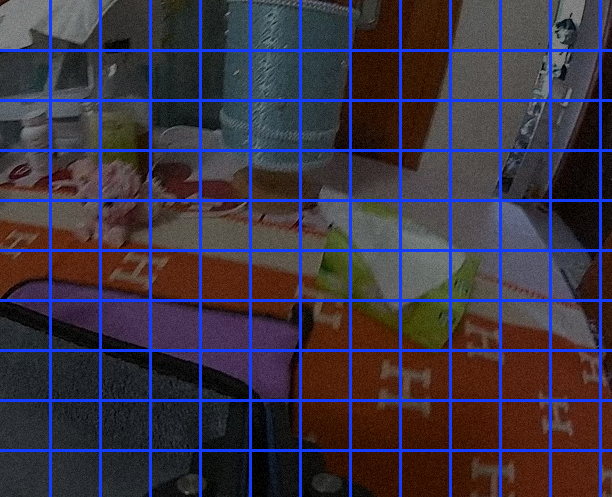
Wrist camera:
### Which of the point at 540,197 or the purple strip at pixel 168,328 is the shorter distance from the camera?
The purple strip at pixel 168,328.

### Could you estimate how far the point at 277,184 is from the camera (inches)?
18.0 in.

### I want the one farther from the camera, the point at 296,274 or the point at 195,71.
The point at 195,71.

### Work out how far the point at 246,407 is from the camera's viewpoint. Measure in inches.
4.4 in.

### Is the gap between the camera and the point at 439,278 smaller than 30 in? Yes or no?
Yes.

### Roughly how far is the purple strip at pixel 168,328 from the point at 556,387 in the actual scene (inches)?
15.1 in.

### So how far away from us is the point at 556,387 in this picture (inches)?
12.1 in.

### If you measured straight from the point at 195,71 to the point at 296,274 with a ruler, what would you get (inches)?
18.6 in.

